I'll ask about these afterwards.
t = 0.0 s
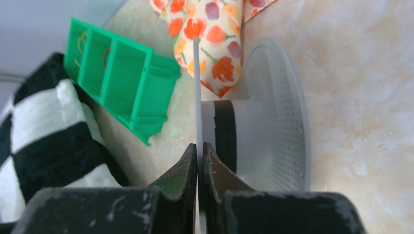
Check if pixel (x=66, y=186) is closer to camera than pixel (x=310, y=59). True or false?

False

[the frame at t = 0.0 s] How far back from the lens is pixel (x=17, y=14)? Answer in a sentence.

I'd say 53.8 cm.

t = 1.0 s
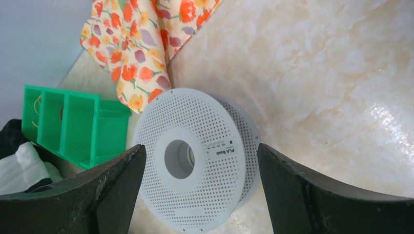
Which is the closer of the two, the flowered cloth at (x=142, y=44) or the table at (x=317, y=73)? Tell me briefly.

The table.

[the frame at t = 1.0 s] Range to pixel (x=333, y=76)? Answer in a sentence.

I'd estimate 25.4 cm.

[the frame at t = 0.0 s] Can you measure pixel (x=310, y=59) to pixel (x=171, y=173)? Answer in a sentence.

My estimate is 24.3 cm.

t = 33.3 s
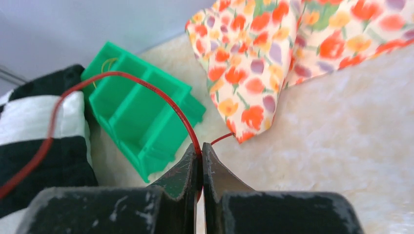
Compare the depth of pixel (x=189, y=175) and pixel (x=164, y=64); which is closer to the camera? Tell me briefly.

Should be pixel (x=189, y=175).

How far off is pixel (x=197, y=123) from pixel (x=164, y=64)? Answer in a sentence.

My estimate is 21.2 cm.

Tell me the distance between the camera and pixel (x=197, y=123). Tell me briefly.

Approximately 40.3 cm.

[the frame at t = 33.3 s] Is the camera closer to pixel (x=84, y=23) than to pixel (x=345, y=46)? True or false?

False

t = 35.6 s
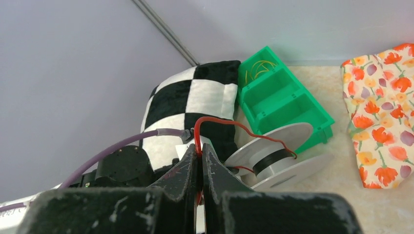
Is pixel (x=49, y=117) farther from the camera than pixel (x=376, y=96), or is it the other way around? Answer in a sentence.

It's pixel (x=49, y=117).

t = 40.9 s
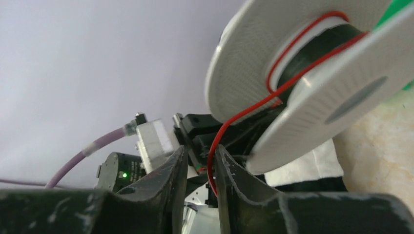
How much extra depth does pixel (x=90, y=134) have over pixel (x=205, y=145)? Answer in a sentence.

My estimate is 58.0 cm.

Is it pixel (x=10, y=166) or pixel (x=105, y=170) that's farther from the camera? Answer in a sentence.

Pixel (x=10, y=166) is further away.

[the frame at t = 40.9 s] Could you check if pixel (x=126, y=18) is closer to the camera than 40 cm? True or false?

False

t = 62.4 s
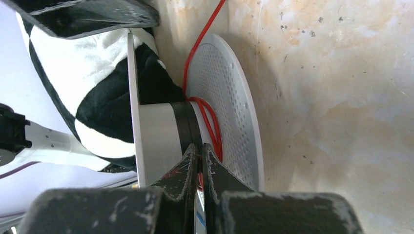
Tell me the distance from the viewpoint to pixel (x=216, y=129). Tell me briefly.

Somewhere near 17.4 cm.

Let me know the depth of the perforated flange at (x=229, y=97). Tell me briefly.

Close to 14.6 cm.

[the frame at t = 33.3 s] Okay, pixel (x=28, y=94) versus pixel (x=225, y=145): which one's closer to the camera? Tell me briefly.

pixel (x=225, y=145)

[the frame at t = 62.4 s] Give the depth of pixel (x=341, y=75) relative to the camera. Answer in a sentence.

Its depth is about 10.3 cm.

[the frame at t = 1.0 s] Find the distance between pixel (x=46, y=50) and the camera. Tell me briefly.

Estimated at 55.8 cm.

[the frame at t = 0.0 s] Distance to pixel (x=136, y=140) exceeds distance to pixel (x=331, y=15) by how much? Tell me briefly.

About 23.5 cm.

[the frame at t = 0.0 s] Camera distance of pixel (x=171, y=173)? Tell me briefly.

9.1 cm from the camera.

